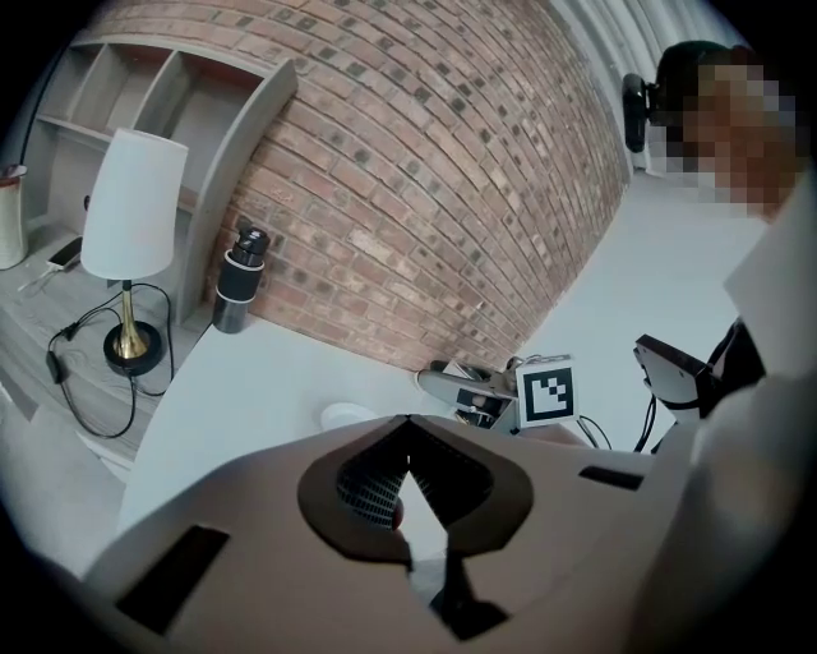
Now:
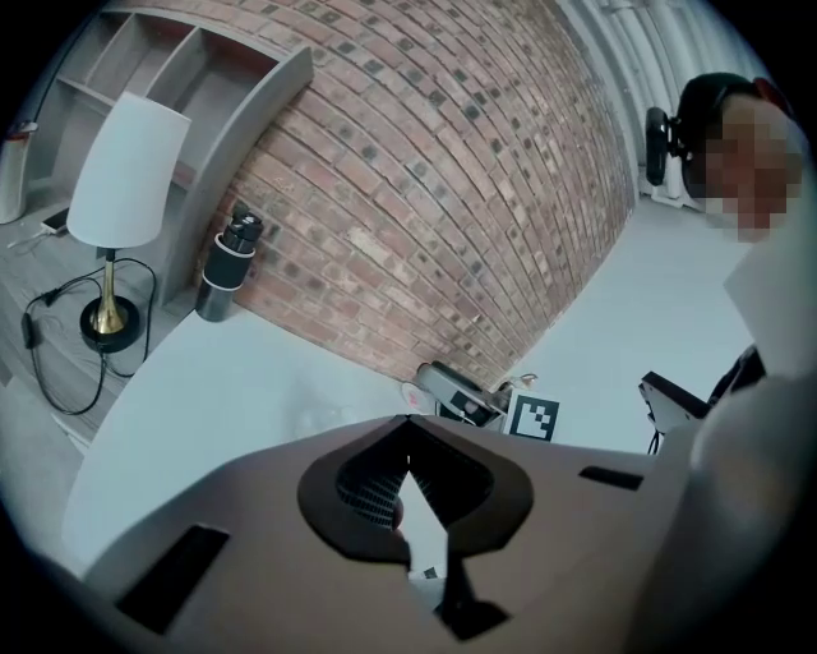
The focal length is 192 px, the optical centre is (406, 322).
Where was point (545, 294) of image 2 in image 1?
[546, 276]
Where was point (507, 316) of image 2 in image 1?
[510, 300]
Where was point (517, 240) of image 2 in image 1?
[514, 226]
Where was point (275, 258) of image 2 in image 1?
[282, 267]
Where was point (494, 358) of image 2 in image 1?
[501, 342]
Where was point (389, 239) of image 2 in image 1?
[390, 238]
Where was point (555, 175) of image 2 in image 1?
[546, 158]
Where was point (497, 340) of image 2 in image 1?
[502, 324]
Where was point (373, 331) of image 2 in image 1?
[382, 326]
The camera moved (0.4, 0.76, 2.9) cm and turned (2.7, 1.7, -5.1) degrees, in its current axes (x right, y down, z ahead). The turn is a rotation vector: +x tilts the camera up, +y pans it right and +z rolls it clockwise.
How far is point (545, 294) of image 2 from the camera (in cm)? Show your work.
Match in image 1: (546, 276)
Lens distortion: too large to triangulate
Estimated depth ≈ 79.3 cm
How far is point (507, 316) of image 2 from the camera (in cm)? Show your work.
Match in image 1: (510, 300)
Lens distortion: small
Corrected for the turn = (510, 300) rotated by (-2.7, -1.7, 5.1) degrees = (504, 318)
Parallax in x = 504 − 507 = -3 px, too small to triangulate
Estimated depth ≈ 78.5 cm
